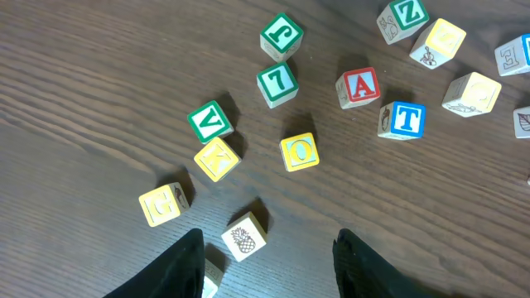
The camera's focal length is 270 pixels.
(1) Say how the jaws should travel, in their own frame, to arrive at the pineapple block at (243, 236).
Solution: 2.0 cm to the left, 10.2 cm down, 10.9 cm forward
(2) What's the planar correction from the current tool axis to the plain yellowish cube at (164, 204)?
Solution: 9.1 cm to the left, 7.7 cm down
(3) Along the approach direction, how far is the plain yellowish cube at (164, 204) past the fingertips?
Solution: 12.3 cm
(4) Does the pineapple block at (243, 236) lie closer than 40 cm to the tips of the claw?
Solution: yes
